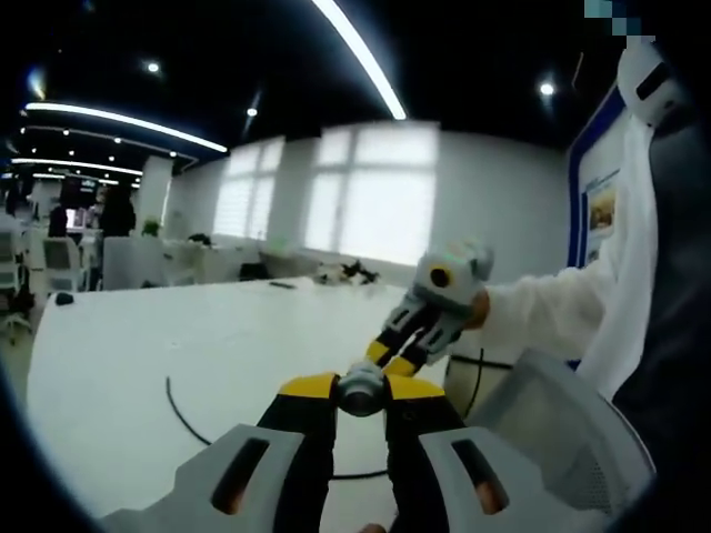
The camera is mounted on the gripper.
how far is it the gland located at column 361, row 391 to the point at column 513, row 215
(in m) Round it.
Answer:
2.6
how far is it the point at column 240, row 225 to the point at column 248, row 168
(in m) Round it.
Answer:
1.0
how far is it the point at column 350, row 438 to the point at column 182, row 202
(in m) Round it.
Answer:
5.9
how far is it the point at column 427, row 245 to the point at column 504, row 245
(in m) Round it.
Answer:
0.9
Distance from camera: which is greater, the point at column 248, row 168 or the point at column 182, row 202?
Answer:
point at column 182, row 202
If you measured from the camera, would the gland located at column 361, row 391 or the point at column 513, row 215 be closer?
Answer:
gland located at column 361, row 391
